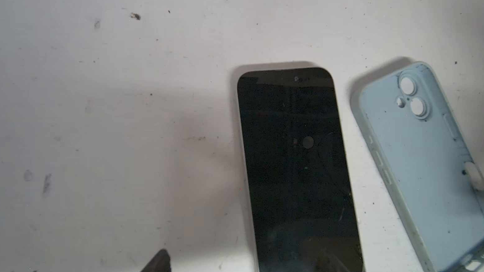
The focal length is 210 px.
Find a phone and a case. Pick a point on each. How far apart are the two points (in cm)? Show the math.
Phone: at (297, 184), depth ≈ 13.7 cm
Case: at (426, 171), depth ≈ 16.5 cm
Difference across the image ≈ 10.9 cm
Depth difference = 16.5 - 13.7 = 2.8 cm
Straight-line distance = √(difference across the image² + depth difference²) = √(10.9² + 2.8²) = 11.3 cm
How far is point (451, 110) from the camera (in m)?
0.177
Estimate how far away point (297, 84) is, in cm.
14.7
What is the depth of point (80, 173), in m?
0.120
